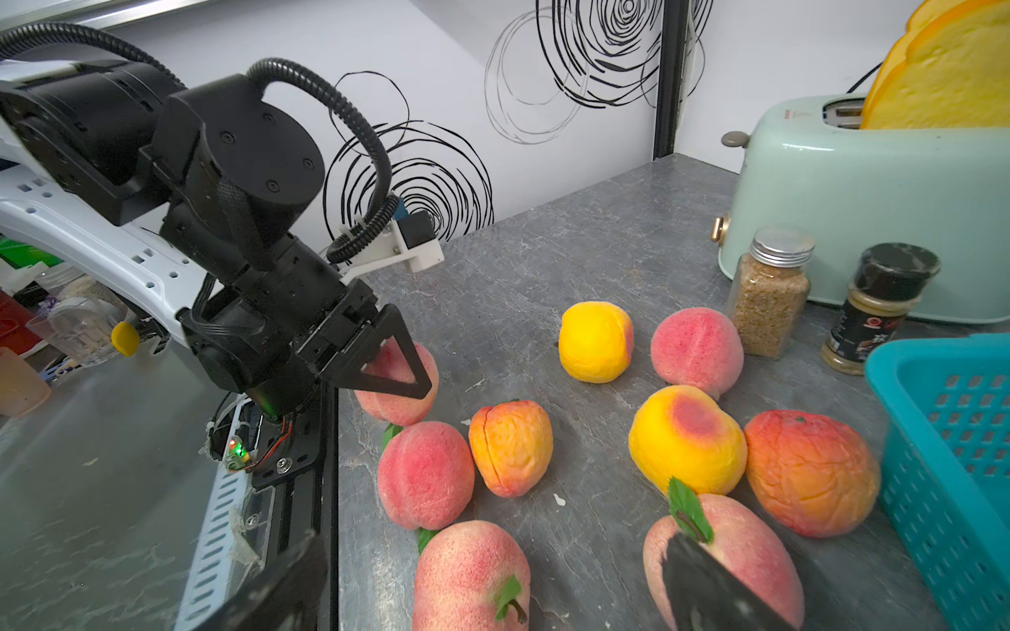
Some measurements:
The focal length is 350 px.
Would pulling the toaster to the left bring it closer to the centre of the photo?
Yes.
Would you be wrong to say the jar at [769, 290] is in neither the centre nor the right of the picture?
Yes.
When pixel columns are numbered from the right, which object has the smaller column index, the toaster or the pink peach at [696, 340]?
The toaster.
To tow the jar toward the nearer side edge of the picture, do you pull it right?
Yes.
